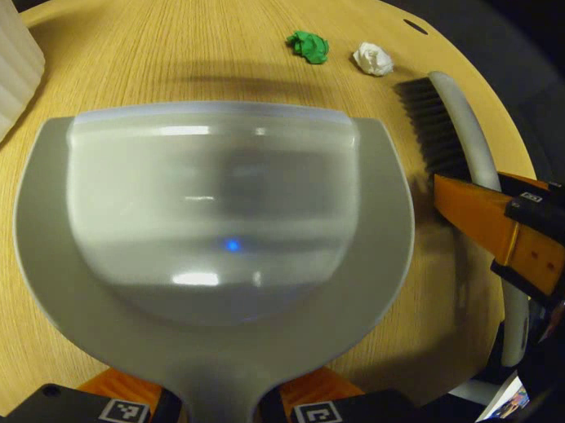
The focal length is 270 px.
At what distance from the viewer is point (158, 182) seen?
0.130 metres

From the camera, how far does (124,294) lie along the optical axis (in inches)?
4.49

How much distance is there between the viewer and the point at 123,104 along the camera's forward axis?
0.173 metres

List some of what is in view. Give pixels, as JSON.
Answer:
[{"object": "small broom", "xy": [451, 131]}, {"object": "grey dustpan", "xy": [218, 212]}]

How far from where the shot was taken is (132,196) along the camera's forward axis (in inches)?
4.95
